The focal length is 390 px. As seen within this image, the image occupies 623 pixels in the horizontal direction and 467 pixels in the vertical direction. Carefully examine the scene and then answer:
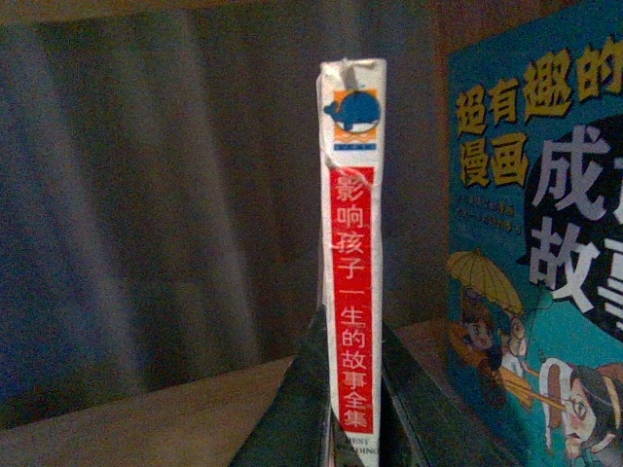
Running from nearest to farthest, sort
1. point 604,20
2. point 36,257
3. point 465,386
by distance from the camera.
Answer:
point 604,20, point 465,386, point 36,257

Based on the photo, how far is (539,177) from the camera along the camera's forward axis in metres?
0.187

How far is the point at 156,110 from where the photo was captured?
16.47 inches

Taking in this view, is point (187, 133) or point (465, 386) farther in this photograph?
point (187, 133)

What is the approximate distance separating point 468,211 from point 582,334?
9.8cm

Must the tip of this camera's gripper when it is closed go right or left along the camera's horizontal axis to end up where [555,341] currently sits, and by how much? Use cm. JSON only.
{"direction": "right", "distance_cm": 11.1}

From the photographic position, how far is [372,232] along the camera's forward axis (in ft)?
0.200

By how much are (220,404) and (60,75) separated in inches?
14.18

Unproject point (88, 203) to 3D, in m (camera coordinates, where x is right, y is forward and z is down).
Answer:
(-0.247, 0.427, -0.038)

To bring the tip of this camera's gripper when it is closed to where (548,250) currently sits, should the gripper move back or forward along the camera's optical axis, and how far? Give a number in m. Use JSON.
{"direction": "forward", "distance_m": 0.085}

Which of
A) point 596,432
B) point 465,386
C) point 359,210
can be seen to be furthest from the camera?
point 465,386

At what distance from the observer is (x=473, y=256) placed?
248 millimetres

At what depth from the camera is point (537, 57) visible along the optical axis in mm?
179

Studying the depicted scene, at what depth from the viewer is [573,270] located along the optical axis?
0.570ft

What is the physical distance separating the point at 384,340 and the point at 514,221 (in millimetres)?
158

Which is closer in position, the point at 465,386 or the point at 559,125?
the point at 559,125

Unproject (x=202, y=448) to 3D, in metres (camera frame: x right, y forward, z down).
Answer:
(-0.082, 0.291, 0.159)

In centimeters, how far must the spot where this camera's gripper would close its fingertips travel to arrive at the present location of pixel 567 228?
13.2

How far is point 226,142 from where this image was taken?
0.443 meters

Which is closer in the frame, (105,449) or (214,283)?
(105,449)

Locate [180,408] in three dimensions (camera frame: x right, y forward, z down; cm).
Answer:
(-11.6, 34.2, 15.0)

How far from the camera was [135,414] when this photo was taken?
343 millimetres

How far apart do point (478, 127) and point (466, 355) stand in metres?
0.155

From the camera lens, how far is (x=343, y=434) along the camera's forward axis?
66mm

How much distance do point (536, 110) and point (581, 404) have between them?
0.139m

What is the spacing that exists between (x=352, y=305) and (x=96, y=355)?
500mm

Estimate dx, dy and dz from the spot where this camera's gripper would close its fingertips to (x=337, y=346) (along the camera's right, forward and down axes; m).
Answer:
(-0.005, -0.038, -0.003)
